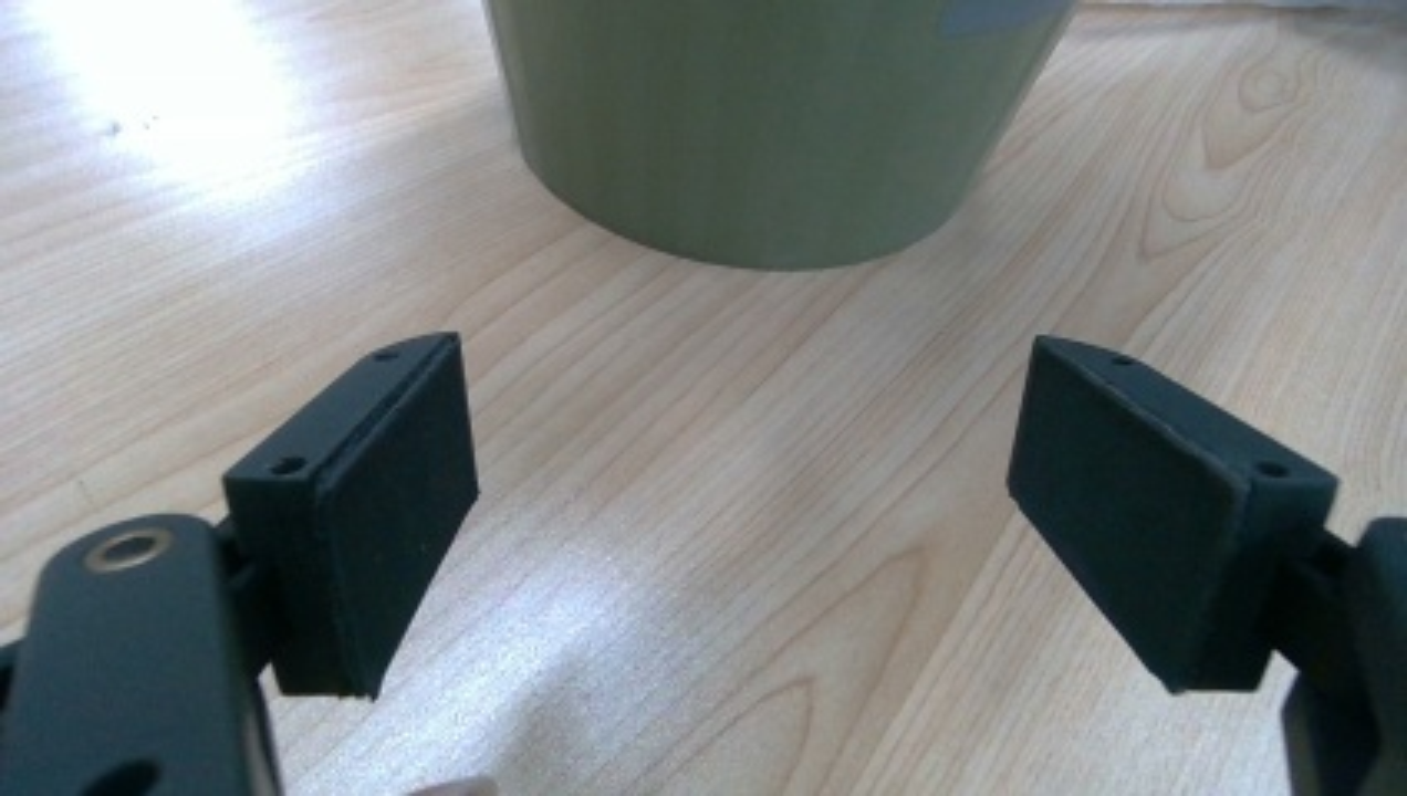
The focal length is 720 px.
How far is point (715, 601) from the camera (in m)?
0.15
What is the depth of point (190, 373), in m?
0.17
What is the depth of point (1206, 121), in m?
0.28
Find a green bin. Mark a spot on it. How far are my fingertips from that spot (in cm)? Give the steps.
Where the fingertips would meet: at (735, 366), depth ~ 10.8 cm
Green bin: at (764, 134), depth ~ 17.2 cm
Ahead = object depth - fingertip depth = 17.2 - 10.8 = 6.4 cm
Right of the fingertips ~ 1.0 cm
Down from the fingertips ~ -5.9 cm
Total distance = sqrt(ahead**2 + right**2 + down**2) = sqrt(6.4**2 + 1.0**2 + (-5.9)**2) = 8.8 cm
